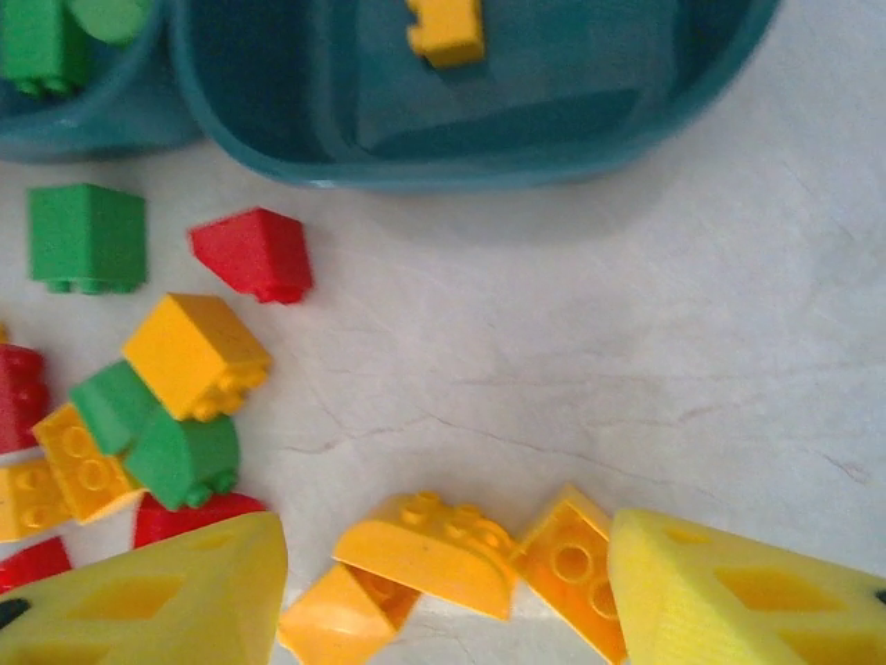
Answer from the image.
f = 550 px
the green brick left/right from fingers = Left by 14 cm
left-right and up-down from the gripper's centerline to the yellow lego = Right by 0 cm, up by 8 cm
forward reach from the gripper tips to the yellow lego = 15 cm
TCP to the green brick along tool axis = 14 cm
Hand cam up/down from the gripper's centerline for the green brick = Up
